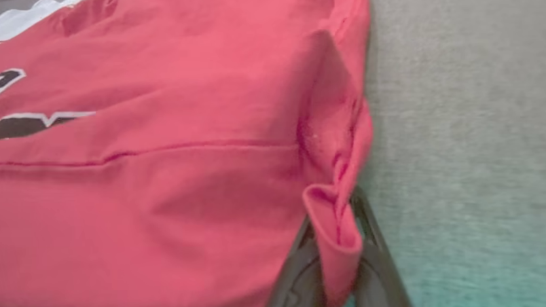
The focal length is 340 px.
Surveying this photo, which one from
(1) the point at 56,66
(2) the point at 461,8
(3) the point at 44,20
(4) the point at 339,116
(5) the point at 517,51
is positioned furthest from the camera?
(3) the point at 44,20

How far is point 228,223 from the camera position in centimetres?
11.0

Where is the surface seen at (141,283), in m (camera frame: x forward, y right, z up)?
(0.109, -0.040, -0.040)

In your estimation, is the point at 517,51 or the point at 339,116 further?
the point at 517,51

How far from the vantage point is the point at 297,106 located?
11.0cm

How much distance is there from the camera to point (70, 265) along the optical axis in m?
0.121

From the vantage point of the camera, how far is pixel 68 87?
19.3 cm

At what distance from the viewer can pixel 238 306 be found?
0.310ft

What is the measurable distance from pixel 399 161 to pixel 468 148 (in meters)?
0.025

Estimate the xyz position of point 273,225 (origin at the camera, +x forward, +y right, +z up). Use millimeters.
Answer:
(106, 0, -22)

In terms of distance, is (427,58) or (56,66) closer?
(427,58)

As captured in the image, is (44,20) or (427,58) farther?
(44,20)

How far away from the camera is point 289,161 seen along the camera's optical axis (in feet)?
0.356

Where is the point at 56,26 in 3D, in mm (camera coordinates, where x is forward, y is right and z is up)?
(268, -152, 90)

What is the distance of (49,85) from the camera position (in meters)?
0.199

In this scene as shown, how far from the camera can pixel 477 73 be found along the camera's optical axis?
13.3 centimetres

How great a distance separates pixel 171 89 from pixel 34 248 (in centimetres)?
7.4

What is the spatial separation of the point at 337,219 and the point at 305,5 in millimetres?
140

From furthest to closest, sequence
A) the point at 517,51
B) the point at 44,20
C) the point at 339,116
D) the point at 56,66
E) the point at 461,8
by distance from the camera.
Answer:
the point at 44,20
the point at 56,66
the point at 461,8
the point at 517,51
the point at 339,116

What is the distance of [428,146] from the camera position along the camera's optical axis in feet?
0.376

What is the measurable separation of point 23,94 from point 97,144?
0.281 ft
